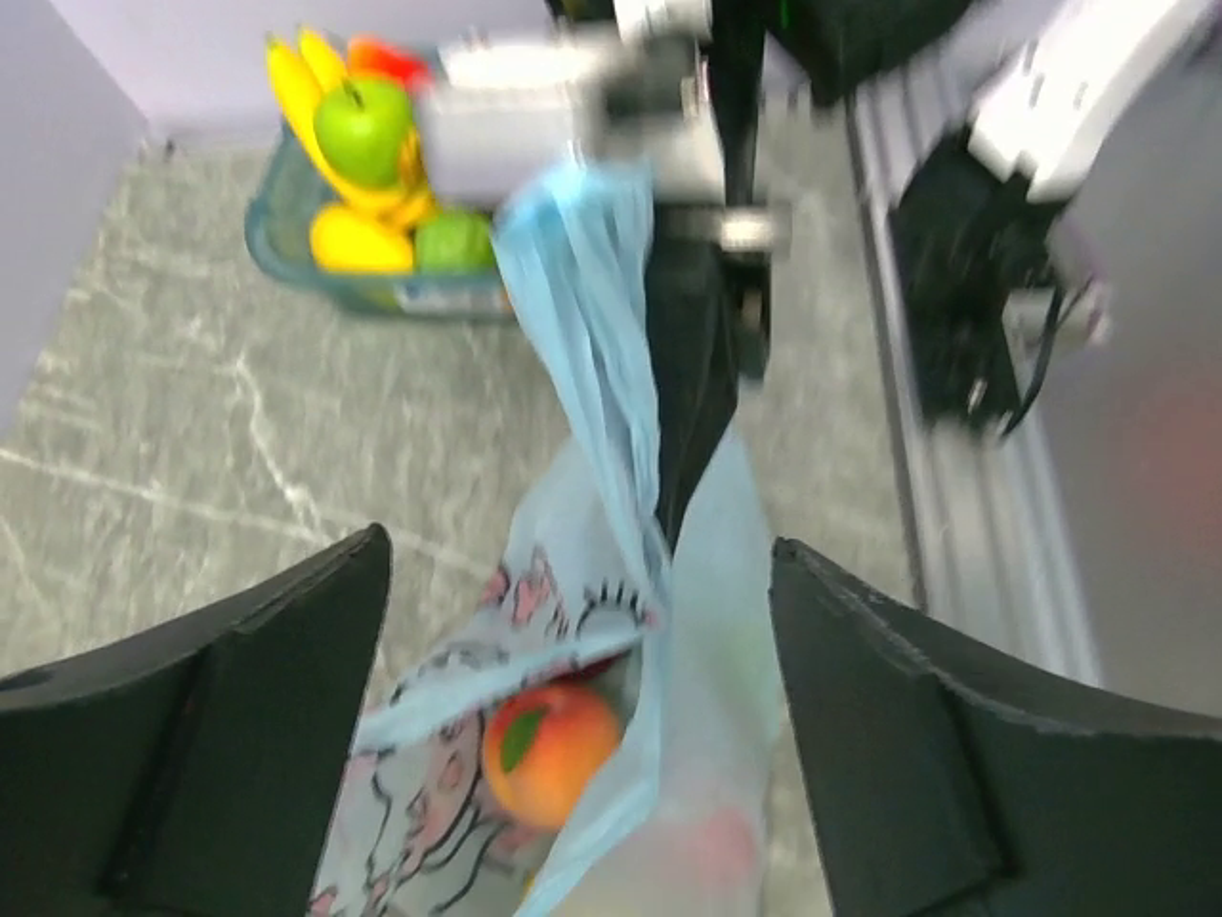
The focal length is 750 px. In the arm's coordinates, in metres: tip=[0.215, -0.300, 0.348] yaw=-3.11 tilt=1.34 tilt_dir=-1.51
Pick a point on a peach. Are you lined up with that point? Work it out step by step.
Peach: at (554, 734)
Spot straight below the gripper: (681, 741)
Offset right in the image ≈ -0.065 m
Offset up in the image ≈ -0.002 m
Image right, in the arm's axes = (cos(yaw), sin(yaw)) = (cos(-3.11), sin(-3.11)) = (-1.000, -0.032)
Image up, in the arm's axes = (-sin(yaw), cos(yaw)) = (0.032, -1.000)
Move = offset right × image right + offset up × image up = -0.065 × (-1.000, -0.032) + (-0.002) × (0.032, -1.000) = (0.065, 0.004) m
New position = tip + move = (0.215, -0.300) + (0.065, 0.004) = (0.280, -0.296) m
Length of the move = √(0.065² + 0.004²) = 0.065 m
Lined up (within 0.02 m)? 0.065 ≥ 0.02, so no
